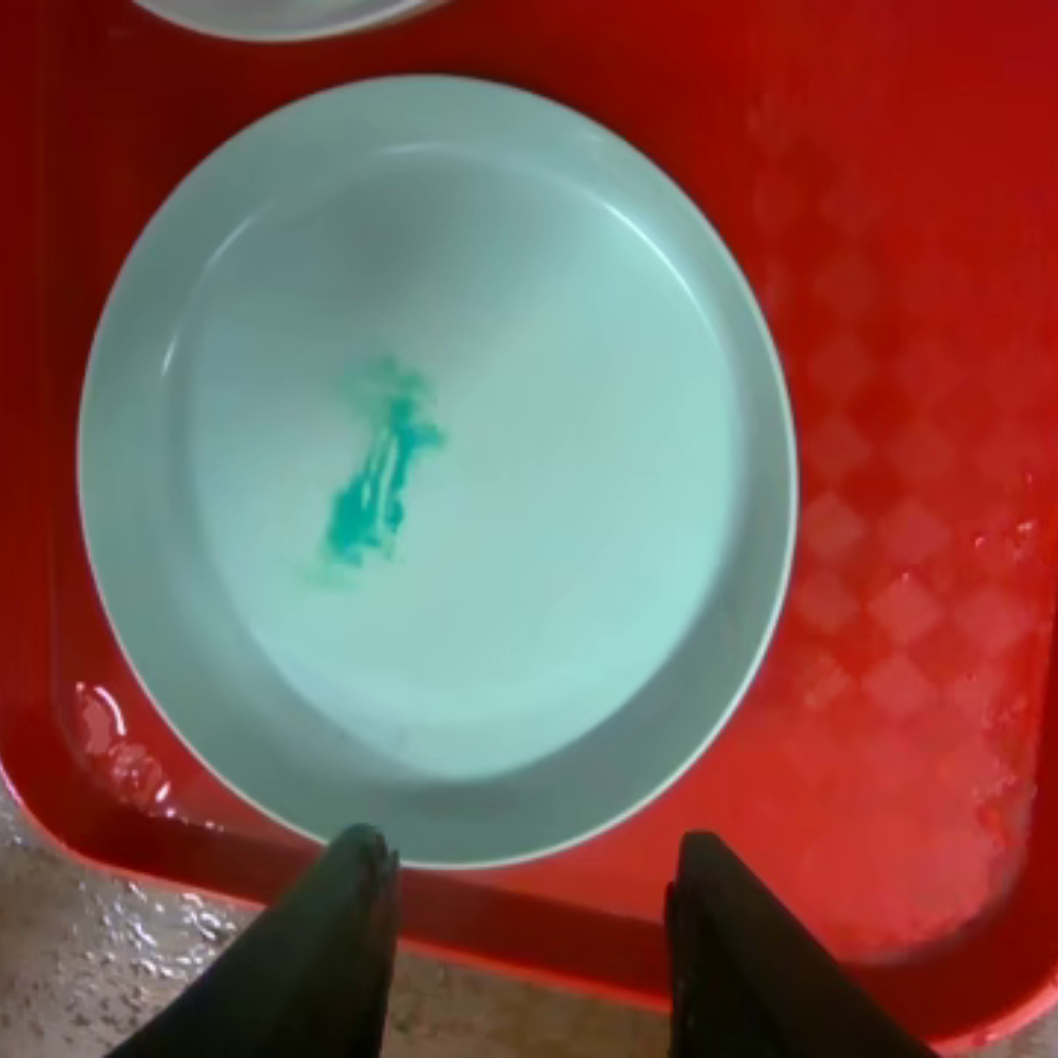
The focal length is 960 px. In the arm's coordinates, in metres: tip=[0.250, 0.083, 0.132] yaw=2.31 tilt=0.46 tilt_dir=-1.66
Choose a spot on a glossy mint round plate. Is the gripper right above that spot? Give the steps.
Glossy mint round plate: at (436, 424)
Where the gripper would land: (710, 623)
Gap right in the picture ≈ -0.070 m
Gap up in the picture ≈ 0.046 m
Picture right, in the arm's axes = (cos(yaw), sin(yaw)) = (cos(2.31), sin(2.31)) = (-0.674, 0.739)
Picture up, in the arm's axes = (-sin(yaw), cos(yaw)) = (-0.739, -0.674)
Move = gap right * picture right + gap up * picture up = -0.070 * (-0.674, 0.739) + 0.046 * (-0.739, -0.674) = (0.013, -0.083) m
New position = tip + move = (0.250, 0.083) + (0.013, -0.083) = (0.263, 0.000) m
Length of the move = sqrt(0.013^2 + (-0.083)^2) = 0.084 m
Lined up (within 0.02 m)? 0.084 >= 0.02, so no
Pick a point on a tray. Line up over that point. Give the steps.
Tray: at (938, 160)
Where the gripper would land: (710, 623)
Gap right in the picture ≈ 0.046 m
Gap up in the picture ≈ 0.102 m
Picture right, in the arm's axes = (cos(yaw), sin(yaw)) = (cos(2.31), sin(2.31)) = (-0.674, 0.739)
Picture up, in the arm's axes = (-sin(yaw), cos(yaw)) = (-0.739, -0.674)
Move = gap right * picture right + gap up * picture up = 0.046 * (-0.674, 0.739) + 0.102 * (-0.739, -0.674) = (-0.106, -0.035) m
New position = tip + move = (0.250, 0.083) + (-0.106, -0.035) = (0.144, 0.048) m
Length of the move = sqrt((-0.106)^2 + (-0.035)^2) = 0.112 m
Already lined up (within 0.02 m)? 0.112 >= 0.02, so no
